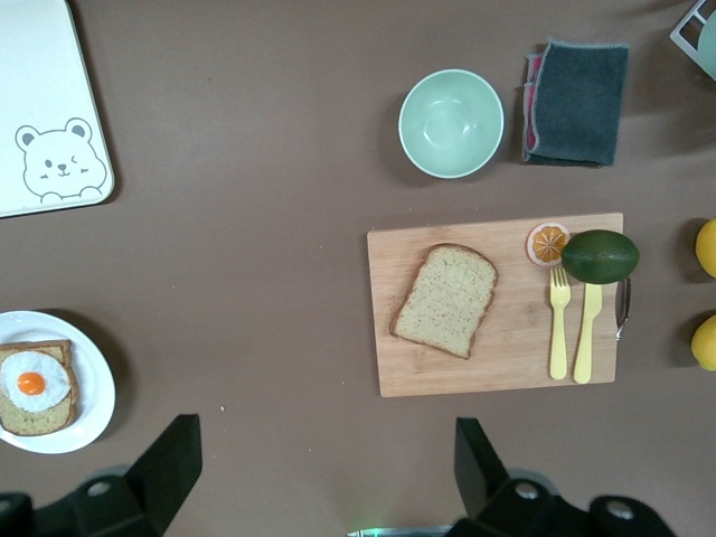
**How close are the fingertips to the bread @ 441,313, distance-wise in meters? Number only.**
0.436

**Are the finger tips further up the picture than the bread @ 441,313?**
no

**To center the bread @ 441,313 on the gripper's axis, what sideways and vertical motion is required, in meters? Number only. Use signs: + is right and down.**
[0.123, 0.047]

